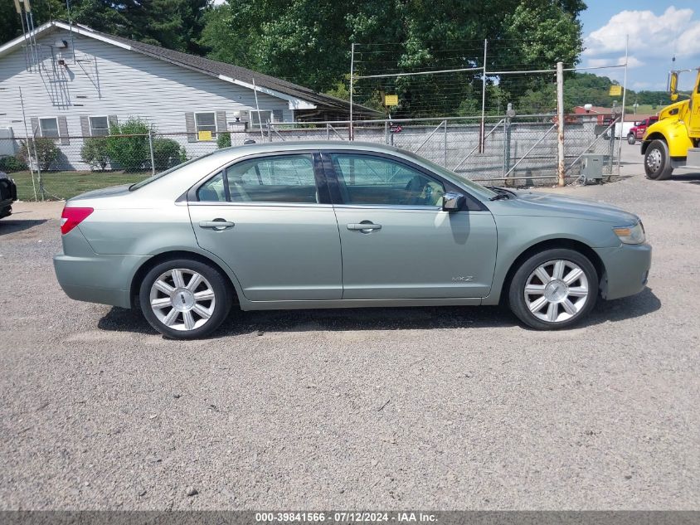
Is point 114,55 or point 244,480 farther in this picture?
point 114,55

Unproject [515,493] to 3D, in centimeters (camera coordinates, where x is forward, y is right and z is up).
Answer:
(295, 81, -114)

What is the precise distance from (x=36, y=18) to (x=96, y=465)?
43.5m

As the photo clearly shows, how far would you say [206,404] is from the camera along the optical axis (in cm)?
394

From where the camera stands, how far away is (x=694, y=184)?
15.6m

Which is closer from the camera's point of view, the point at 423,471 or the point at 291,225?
the point at 423,471

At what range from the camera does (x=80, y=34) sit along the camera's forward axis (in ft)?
81.0

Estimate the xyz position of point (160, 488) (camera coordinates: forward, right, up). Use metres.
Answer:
(3.05, -0.96, -1.14)

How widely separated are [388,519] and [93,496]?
147 centimetres

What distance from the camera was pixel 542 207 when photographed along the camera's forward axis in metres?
5.15

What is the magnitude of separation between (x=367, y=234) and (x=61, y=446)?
2670 millimetres

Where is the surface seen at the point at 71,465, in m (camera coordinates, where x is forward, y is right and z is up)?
(3.25, -1.51, -1.10)

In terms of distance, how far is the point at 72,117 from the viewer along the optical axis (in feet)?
85.0

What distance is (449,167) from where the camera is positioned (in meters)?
16.3

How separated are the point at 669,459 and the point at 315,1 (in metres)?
25.3

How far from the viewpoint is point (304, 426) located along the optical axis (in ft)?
11.9

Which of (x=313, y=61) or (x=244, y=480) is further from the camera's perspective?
(x=313, y=61)

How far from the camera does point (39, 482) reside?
10.2 ft

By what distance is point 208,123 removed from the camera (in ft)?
82.4

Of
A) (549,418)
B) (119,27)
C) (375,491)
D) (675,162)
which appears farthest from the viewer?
(119,27)

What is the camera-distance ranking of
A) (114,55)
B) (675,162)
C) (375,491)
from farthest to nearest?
(114,55) → (675,162) → (375,491)

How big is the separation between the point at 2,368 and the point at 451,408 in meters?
3.40

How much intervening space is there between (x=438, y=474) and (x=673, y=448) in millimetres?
1331
